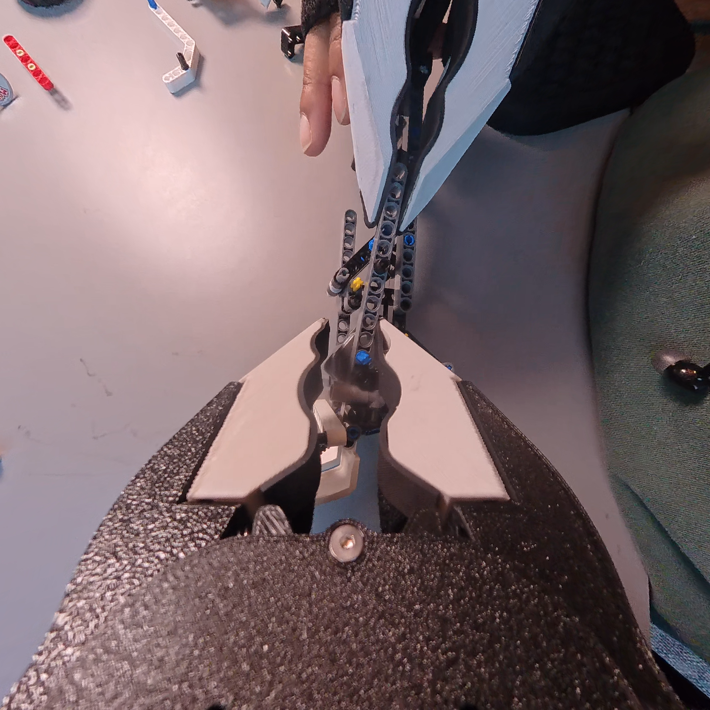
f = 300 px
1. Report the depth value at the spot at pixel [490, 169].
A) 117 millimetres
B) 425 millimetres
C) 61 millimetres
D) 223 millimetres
D
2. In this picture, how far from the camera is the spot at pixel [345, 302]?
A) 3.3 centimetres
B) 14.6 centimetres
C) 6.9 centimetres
B
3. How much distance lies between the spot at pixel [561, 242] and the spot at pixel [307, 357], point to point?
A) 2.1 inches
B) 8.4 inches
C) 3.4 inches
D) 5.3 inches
B
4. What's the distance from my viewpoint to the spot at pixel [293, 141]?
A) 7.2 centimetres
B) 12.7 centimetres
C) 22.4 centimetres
C
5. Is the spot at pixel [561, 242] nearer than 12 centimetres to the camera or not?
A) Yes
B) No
B
